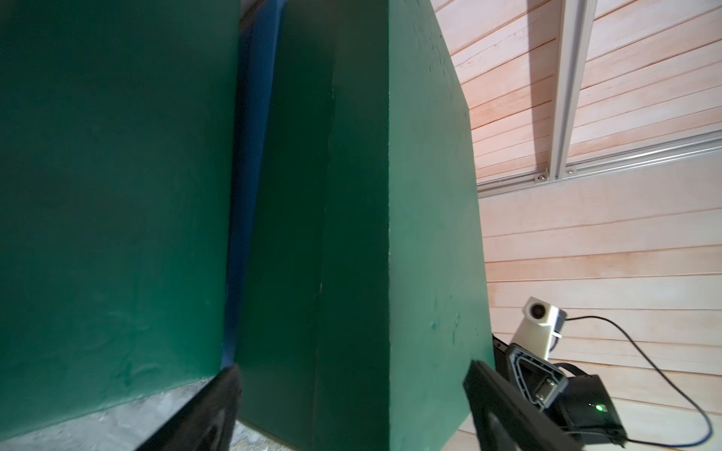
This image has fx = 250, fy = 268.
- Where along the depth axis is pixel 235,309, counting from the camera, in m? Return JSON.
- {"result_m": 0.173}
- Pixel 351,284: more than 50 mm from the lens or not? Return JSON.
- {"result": true}
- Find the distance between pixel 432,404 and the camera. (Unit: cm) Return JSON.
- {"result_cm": 12.8}
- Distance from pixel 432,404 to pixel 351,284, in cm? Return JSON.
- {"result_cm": 7.2}
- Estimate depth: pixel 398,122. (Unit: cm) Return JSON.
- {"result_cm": 13.6}
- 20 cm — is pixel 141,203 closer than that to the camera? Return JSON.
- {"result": true}
